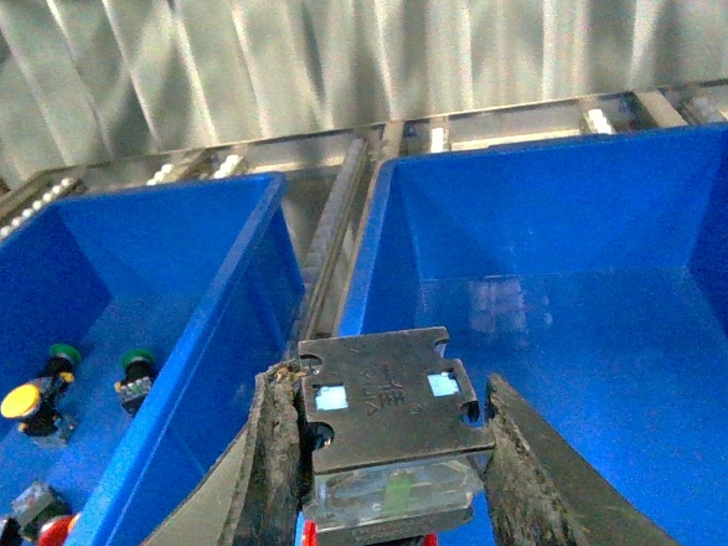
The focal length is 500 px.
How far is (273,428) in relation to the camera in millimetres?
77

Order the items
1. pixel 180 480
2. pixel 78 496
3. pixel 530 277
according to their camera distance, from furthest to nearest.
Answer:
pixel 530 277 > pixel 78 496 > pixel 180 480

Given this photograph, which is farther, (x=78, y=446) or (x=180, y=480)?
(x=78, y=446)

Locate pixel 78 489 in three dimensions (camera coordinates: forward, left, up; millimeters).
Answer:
(448, 265, -202)

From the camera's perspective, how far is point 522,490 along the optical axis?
0.074m

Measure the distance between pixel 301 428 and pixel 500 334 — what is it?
1.606 ft

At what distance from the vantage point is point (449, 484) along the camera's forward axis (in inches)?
3.44

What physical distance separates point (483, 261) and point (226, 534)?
1.859 feet

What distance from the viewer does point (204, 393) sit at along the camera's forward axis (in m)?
0.369

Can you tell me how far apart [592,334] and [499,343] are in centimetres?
9.6

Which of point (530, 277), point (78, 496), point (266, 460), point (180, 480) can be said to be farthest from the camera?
point (530, 277)

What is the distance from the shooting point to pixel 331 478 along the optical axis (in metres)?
0.080

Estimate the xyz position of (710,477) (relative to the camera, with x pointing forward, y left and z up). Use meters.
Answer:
(0.384, -0.269, -0.159)

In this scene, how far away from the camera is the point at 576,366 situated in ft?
1.610

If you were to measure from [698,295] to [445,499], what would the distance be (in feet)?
1.852

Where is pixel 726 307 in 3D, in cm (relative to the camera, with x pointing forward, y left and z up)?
(49.0, -35.8, -3.4)

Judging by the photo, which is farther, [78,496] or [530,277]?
[530,277]

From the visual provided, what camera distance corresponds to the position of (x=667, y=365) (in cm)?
47.4

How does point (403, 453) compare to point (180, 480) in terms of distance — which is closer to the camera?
point (403, 453)

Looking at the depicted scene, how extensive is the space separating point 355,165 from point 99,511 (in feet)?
2.367

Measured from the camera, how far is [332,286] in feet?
2.234

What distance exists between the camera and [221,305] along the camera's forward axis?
404 millimetres

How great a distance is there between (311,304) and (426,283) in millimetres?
146
